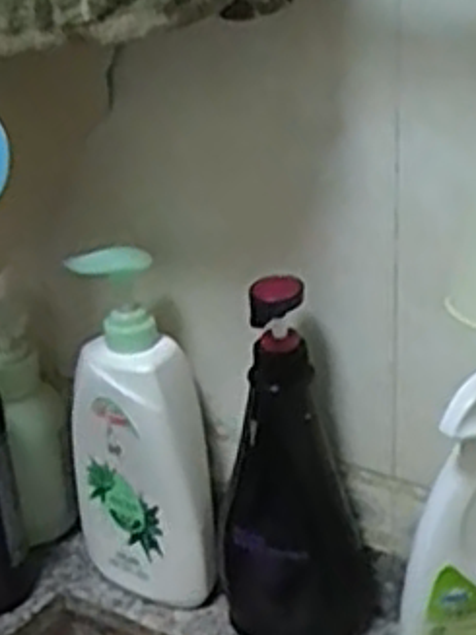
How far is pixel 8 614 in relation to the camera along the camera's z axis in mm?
828

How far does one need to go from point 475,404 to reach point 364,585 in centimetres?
25.5

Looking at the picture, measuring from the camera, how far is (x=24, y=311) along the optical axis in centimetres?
83.9

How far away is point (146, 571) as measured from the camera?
0.818 meters

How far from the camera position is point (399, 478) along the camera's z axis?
75.3cm

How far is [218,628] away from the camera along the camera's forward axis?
0.809 m

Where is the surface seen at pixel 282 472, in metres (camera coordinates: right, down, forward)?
(0.030, 0.103, 0.738)

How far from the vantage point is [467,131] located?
0.611 metres

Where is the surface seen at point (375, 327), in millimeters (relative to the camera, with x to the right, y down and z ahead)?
(89, 6, 713)

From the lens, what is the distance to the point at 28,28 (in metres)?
0.634

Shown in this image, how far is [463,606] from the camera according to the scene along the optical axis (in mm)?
657

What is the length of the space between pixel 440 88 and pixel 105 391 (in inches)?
12.20

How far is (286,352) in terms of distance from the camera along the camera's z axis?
0.706 meters

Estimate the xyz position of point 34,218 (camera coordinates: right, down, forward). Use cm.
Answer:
(-14.3, -7.0, 79.1)
